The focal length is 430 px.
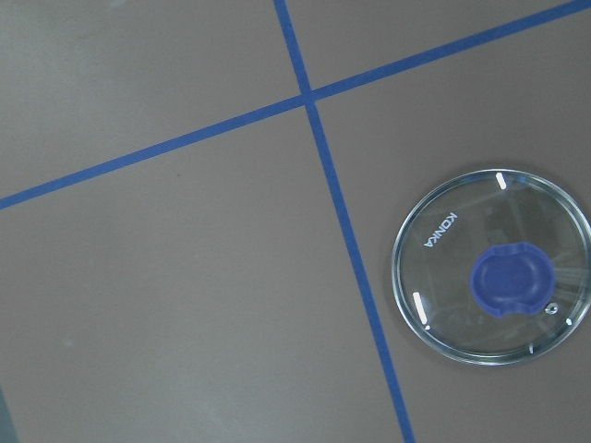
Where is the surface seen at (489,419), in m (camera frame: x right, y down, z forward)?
(0.180, 0.182, 0.396)

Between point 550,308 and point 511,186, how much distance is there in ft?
0.368

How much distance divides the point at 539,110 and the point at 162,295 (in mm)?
384

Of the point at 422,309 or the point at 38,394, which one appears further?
the point at 38,394

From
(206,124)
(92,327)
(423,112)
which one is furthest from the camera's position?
(92,327)

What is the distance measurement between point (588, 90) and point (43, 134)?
500 millimetres

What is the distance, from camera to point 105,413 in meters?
0.446

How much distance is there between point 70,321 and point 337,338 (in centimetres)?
27.4

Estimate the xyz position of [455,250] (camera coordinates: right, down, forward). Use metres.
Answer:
(0.144, 0.024, 0.384)

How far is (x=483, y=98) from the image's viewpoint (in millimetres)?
369

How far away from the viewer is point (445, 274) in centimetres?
38.8

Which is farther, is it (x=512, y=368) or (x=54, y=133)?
(x=54, y=133)

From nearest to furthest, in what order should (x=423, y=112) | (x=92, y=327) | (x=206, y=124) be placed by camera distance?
(x=423, y=112)
(x=206, y=124)
(x=92, y=327)

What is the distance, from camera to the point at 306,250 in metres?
0.403

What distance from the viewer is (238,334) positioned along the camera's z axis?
42.0cm

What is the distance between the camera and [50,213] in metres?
0.432

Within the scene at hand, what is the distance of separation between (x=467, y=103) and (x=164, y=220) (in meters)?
0.298

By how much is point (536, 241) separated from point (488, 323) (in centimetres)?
8.4

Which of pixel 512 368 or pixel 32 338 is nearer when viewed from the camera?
pixel 512 368

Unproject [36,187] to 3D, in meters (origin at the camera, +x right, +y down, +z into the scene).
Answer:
(-0.261, -0.036, 0.430)

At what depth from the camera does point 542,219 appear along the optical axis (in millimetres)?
371

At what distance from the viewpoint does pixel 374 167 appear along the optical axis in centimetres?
38.7

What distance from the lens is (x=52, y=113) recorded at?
421 mm
